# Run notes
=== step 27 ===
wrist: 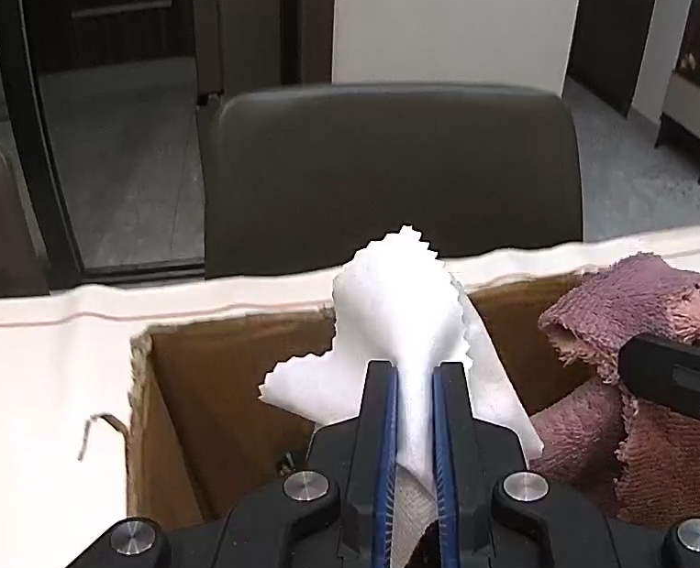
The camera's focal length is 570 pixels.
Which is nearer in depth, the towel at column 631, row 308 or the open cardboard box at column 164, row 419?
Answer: In the depth comparison of the towel at column 631, row 308 and the open cardboard box at column 164, row 419, the closer one is the towel.
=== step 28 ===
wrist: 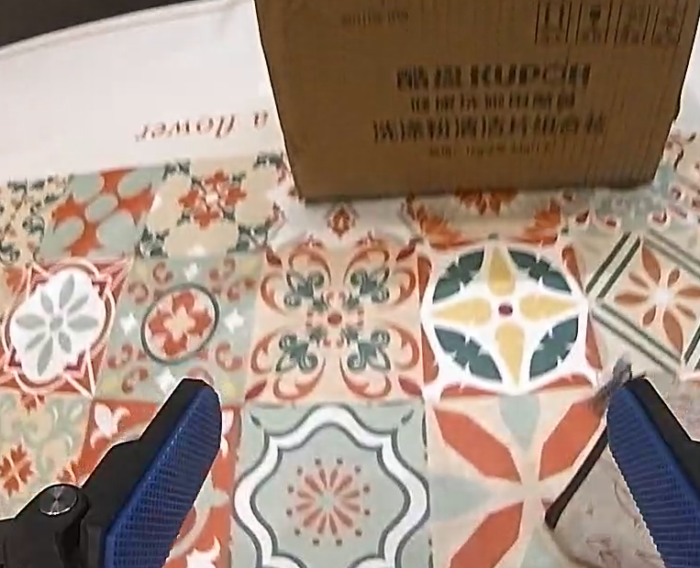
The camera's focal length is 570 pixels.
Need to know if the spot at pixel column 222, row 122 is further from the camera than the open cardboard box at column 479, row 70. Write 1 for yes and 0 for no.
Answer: 1
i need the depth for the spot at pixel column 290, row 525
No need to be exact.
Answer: The picture puts the spot at pixel column 290, row 525 at a depth of 24 cm.
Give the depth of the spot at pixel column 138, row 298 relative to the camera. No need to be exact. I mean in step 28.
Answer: The depth at the spot at pixel column 138, row 298 is 33 cm.
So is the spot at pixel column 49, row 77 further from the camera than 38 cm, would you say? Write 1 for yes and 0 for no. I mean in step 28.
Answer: 1
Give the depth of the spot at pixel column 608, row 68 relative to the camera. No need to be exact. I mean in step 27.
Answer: Seen from the camera, the spot at pixel column 608, row 68 lies at a depth of 268 cm.
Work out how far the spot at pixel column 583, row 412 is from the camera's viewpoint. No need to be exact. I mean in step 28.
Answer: The spot at pixel column 583, row 412 sits 25 cm from the camera.
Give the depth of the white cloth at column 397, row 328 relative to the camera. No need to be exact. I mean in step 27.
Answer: The estimated depth of the white cloth at column 397, row 328 from the camera is 13 cm.
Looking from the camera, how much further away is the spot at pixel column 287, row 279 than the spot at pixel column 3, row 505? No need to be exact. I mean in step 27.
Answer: Subtracting the depth of the spot at pixel column 3, row 505 from that of the spot at pixel column 287, row 279 gives 17 cm.
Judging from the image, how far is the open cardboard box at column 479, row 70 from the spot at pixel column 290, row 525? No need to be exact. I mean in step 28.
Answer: The distance of the open cardboard box at column 479, row 70 from the spot at pixel column 290, row 525 is about 24 cm.
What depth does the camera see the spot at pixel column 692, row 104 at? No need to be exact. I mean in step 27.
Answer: The range from the camera to the spot at pixel column 692, row 104 is 202 cm.
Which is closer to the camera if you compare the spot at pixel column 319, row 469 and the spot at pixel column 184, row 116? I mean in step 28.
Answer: Of the spot at pixel column 319, row 469 and the spot at pixel column 184, row 116, the shallower in depth is the spot at pixel column 319, row 469.
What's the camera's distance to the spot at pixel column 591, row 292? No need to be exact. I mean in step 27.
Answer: The depth at the spot at pixel column 591, row 292 is 16 cm.
